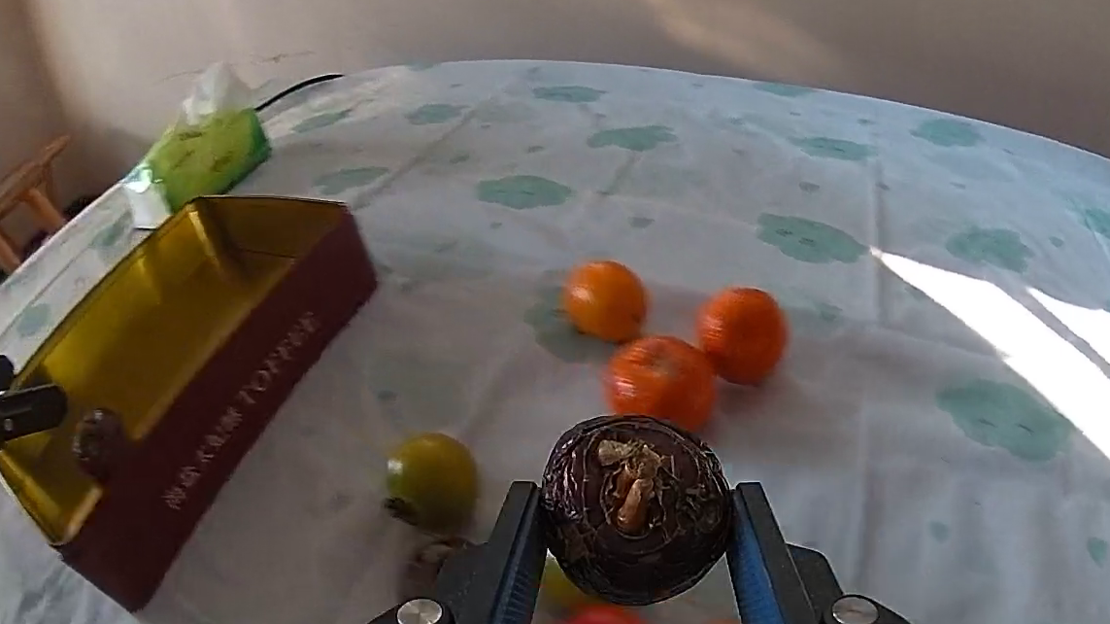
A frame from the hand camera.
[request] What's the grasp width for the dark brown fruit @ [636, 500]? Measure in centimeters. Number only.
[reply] 4
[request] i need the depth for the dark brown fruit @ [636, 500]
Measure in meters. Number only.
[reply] 0.10
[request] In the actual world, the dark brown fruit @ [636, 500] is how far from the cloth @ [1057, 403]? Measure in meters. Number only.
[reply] 0.24
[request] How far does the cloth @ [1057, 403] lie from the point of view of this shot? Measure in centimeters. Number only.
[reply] 23
